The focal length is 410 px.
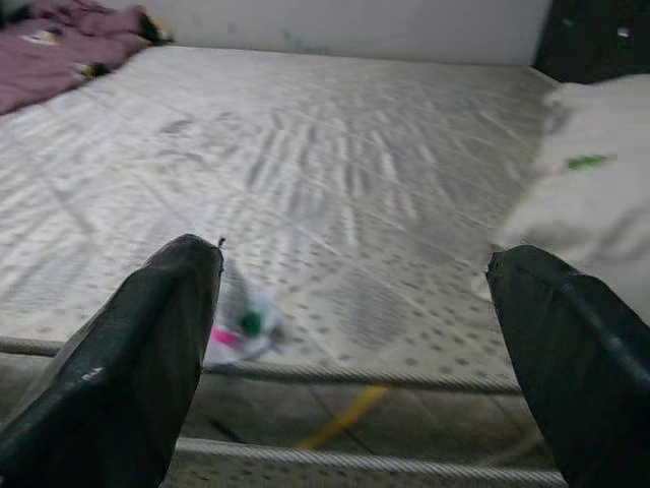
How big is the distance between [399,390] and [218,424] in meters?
0.142

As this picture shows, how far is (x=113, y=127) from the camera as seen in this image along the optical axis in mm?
735

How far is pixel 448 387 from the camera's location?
31.4cm

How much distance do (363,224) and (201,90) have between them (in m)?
0.654

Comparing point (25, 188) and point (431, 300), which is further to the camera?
point (25, 188)

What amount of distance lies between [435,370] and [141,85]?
0.952 metres

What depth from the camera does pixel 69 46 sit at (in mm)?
1138

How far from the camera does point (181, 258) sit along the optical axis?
0.265 ft

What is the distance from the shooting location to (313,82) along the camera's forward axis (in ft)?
3.502

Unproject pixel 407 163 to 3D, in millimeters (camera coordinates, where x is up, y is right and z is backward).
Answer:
(125, 137, -667)

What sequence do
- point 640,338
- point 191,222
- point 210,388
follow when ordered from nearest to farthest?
point 640,338 < point 210,388 < point 191,222

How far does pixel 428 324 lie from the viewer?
1.186ft

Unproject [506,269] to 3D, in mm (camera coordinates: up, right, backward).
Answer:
(-7, 43, -97)

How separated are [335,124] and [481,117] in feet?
1.106

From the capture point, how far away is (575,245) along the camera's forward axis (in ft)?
1.137

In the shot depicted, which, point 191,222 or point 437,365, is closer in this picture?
point 437,365

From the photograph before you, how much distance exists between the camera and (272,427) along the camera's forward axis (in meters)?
0.318

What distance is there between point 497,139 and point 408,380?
61.6 cm

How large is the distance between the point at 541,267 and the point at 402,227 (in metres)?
0.419

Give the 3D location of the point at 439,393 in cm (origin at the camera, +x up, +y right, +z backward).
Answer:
(-11.6, 8.8, -31.2)

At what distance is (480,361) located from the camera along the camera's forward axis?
332 mm

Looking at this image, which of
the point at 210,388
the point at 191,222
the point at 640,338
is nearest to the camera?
the point at 640,338
